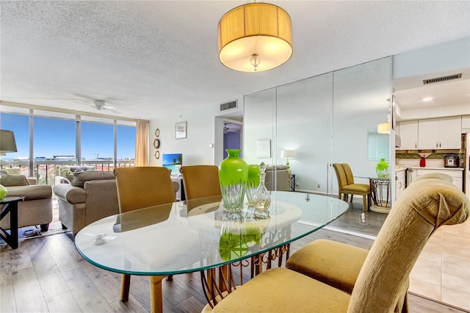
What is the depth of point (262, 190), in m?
1.648
